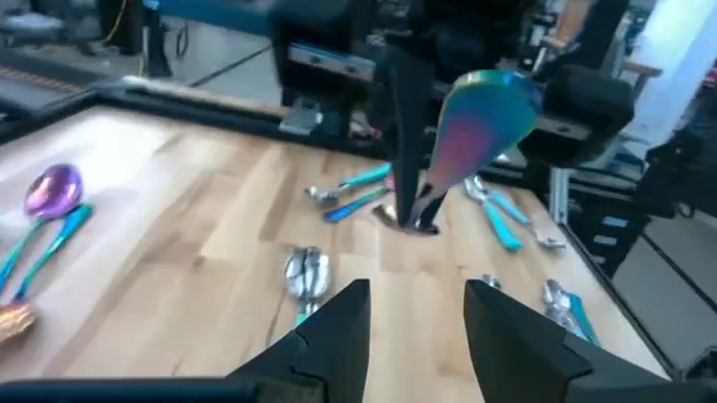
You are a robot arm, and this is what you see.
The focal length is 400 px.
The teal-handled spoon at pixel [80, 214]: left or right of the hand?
Left.
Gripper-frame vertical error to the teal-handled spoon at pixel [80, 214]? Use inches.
Down: 2.5 in.
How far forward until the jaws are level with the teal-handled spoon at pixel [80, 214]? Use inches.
About 10.5 in.
